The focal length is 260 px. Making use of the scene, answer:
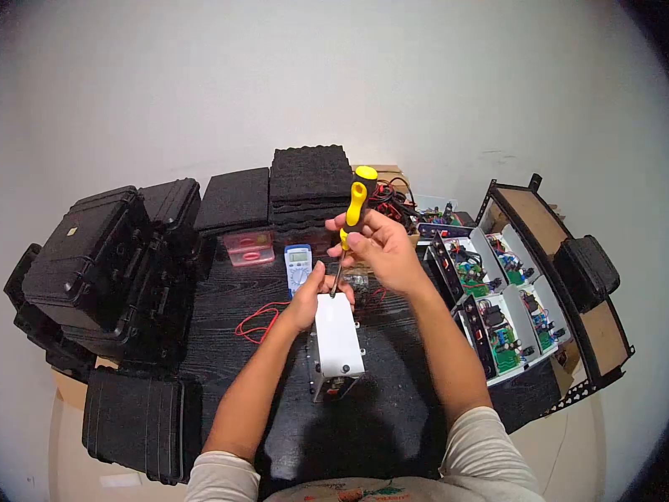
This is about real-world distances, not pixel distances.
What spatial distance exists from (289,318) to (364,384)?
0.260 metres

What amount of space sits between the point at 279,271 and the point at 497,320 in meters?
0.600

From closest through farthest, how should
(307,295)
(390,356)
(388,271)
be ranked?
(388,271)
(307,295)
(390,356)

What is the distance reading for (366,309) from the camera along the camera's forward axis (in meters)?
0.629

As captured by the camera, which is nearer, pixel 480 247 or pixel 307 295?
pixel 307 295

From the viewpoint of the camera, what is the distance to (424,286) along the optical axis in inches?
12.80

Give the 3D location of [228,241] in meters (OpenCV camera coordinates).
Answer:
(-0.284, -0.026, 0.651)

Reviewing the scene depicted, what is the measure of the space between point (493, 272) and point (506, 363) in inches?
9.94

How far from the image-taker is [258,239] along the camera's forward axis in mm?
673

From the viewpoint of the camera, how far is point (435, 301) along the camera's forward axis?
1.074ft

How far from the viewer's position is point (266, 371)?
1.185 feet

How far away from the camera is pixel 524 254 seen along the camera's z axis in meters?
0.623

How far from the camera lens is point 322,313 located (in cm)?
39.4

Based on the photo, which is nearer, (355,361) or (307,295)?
(355,361)

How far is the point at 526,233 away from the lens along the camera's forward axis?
0.710 m

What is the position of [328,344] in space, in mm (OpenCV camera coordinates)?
(-7, 136, 355)

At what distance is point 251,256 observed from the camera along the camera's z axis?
70.2 cm

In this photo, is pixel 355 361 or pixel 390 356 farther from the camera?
pixel 390 356

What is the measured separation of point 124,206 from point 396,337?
64.4 centimetres

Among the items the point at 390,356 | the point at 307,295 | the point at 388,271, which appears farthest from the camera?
the point at 390,356

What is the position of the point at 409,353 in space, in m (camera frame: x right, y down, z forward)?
(0.182, 0.241, 0.554)

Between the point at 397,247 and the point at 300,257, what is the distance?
0.348m

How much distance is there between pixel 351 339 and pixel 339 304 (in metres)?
0.064
